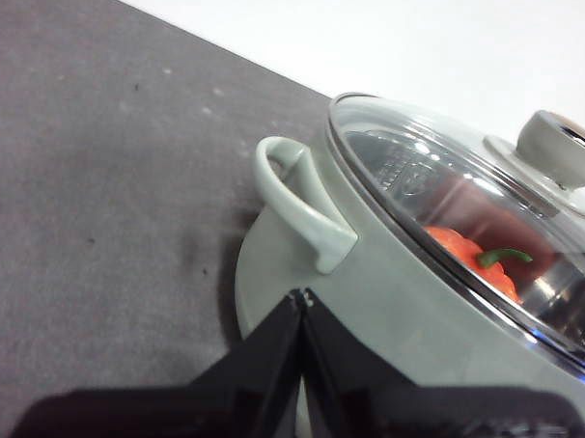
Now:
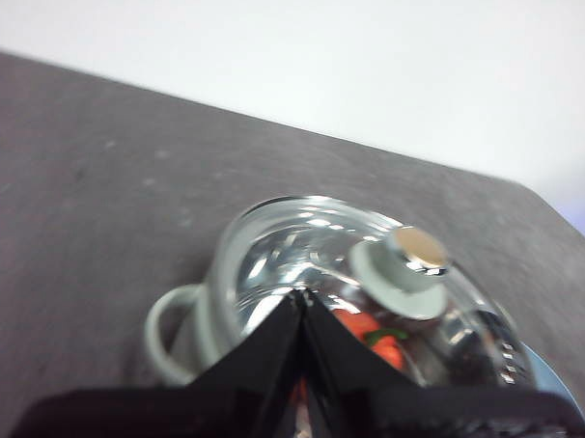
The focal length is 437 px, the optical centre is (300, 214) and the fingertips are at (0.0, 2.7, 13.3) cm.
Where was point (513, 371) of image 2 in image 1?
out of view
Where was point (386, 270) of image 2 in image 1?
[542, 148]
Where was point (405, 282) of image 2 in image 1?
[568, 164]
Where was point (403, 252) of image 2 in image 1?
[567, 126]
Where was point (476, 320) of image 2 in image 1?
out of view
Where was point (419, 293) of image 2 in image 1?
[578, 184]
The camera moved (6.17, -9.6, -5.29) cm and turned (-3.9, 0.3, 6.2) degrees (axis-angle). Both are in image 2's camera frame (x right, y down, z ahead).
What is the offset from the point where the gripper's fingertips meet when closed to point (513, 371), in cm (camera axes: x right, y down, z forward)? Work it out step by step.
Same point in image 1: out of view, so can't triangulate
Depth by eye ~ 31.8 cm
Right of the camera ~ 15.3 cm
Down from the camera ~ 11.4 cm
Offset = (right, down, depth) - fingertips = (15.3, 11.4, 31.8) - (0.0, 2.7, 13.3) = (15.3, 8.7, 18.5) cm
If I closed now, would that point be between the fingertips? no
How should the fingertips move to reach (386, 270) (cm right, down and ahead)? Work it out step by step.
Same point in image 1: (542, 148)
Lens distortion: small
With the camera's turn undone = (542, 148) rotated by (3.9, -0.3, -6.2) degrees = (532, 91)
Parallax in y = 91 - 270 = -179 px
Pixels from centre = 91 - 214 = -123 px
Depth = (focal length * move down - pixels from centre * move ahead) / parallax = (437 * (-9.6) - (-123) * (-5.29)) / (-179) = (-4195.2 - 650.67) / (-179) = -4845.87 / (-179) = 27.1 cm
Right of the camera = (x - centre x) * depth / focal length = (386 - 300) * 27.1 / 437 = 5.3 cm
Down from the camera = (y - centre y) * depth / focal length = (270 - 214) * 27.1 / 437 = 3.5 cm
Offset = (right, down, depth) - fingertips = (5.3, 3.5, 27.1) - (0.0, 2.7, 13.3) = (5.3, 0.8, 13.8) cm
If I closed now, would that point be between the fingertips? no
